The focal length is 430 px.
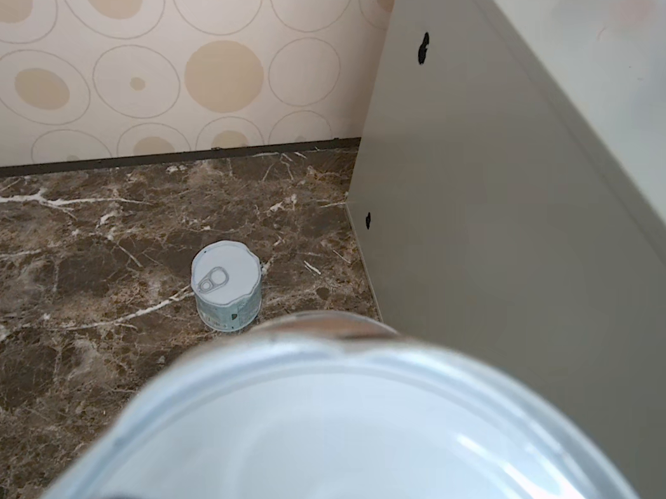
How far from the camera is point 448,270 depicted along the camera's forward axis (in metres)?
0.326

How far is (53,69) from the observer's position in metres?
0.494

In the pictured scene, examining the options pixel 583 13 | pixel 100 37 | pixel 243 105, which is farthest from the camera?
pixel 243 105

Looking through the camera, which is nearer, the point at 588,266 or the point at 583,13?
the point at 588,266

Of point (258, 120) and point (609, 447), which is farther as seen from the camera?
point (258, 120)

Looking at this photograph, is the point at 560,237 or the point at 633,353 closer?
the point at 633,353

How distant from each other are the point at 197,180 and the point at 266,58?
7.23 inches

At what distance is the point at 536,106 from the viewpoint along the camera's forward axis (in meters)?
0.216

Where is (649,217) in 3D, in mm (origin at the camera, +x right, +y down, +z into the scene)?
(124, -12, 172)

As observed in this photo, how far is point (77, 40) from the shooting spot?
0.476 meters

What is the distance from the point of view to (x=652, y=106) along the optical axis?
20.7 cm

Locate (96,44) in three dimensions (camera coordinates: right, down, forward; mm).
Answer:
(-281, -228, 484)

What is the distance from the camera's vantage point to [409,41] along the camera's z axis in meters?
0.348

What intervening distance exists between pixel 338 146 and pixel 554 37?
452 millimetres

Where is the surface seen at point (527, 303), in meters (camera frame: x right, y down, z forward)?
(0.107, 0.027, 0.241)

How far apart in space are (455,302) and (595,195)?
148 mm

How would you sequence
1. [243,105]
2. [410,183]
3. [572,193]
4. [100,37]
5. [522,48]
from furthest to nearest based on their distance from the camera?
1. [243,105]
2. [100,37]
3. [410,183]
4. [522,48]
5. [572,193]

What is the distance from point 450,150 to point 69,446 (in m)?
0.425

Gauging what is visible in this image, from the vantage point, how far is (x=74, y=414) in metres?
0.424

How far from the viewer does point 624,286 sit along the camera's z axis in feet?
0.592

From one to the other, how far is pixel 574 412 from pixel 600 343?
41 mm

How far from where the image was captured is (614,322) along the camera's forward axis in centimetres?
18.7

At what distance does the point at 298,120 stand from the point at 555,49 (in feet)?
1.552
